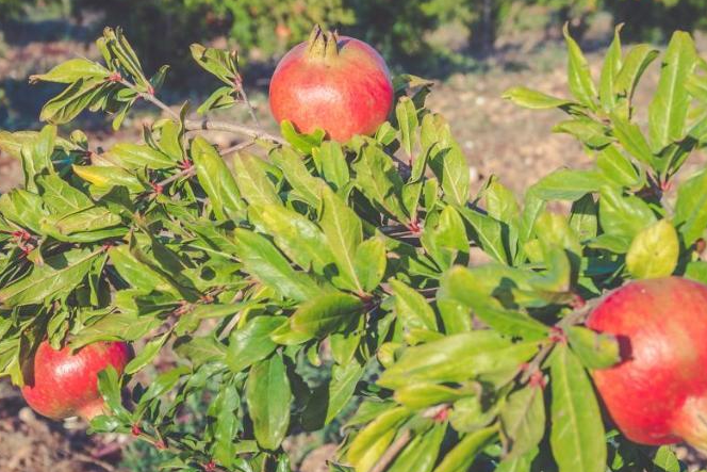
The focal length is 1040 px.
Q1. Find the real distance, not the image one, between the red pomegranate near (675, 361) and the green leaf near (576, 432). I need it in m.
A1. about 0.056 metres

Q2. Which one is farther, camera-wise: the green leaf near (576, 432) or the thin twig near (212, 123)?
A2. the thin twig

